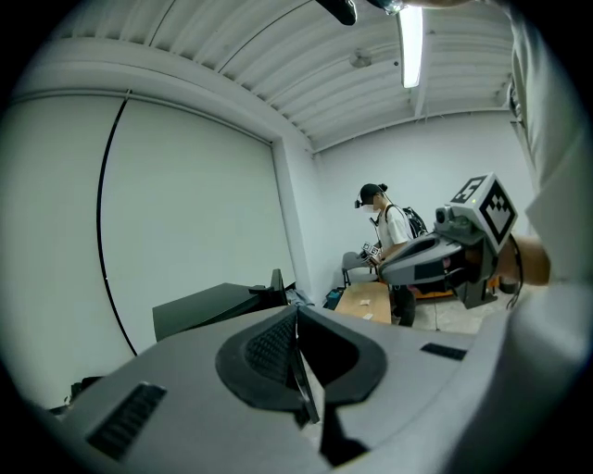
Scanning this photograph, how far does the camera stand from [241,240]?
1.285 metres

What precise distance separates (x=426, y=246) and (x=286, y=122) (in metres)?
2.456

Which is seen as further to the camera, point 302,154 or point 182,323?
point 302,154

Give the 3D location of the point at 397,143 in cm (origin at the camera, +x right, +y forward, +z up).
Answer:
(175.2, 185.7, 164.3)

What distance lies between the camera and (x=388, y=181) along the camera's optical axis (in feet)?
6.716

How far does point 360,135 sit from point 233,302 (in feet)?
10.126

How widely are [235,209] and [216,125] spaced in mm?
985

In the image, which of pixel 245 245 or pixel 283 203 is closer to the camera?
pixel 245 245

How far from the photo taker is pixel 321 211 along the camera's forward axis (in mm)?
2400

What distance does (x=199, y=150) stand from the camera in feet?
3.293

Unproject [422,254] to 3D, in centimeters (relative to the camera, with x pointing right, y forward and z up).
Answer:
(15.0, 13.4, -2.0)

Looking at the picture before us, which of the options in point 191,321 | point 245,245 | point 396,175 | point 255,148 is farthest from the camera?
point 396,175

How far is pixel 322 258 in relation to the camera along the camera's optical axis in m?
2.155

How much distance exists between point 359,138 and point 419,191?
141.8 cm

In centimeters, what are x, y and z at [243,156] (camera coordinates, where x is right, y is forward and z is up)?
(-60.7, 142.7, 92.4)

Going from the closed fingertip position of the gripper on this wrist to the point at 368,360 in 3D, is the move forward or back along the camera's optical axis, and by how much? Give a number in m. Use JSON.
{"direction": "back", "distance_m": 0.063}

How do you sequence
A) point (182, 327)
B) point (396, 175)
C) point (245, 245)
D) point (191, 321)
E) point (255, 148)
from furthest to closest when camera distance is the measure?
point (396, 175) > point (255, 148) > point (245, 245) > point (191, 321) > point (182, 327)

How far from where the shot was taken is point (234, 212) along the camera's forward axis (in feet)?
4.159

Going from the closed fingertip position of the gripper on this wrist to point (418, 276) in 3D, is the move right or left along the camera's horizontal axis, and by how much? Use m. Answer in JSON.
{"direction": "right", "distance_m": 0.133}

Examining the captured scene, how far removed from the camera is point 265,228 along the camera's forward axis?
1572mm

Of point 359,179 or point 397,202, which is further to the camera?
point 359,179

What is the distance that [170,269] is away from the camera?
29.44 inches

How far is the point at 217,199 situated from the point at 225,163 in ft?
1.383

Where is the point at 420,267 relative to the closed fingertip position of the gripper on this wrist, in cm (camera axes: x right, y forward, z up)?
(13.2, 1.6, 2.0)

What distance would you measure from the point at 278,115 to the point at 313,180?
119.5cm

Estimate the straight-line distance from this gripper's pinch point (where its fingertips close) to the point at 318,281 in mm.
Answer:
1943

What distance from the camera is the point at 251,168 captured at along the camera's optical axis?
151.5 cm
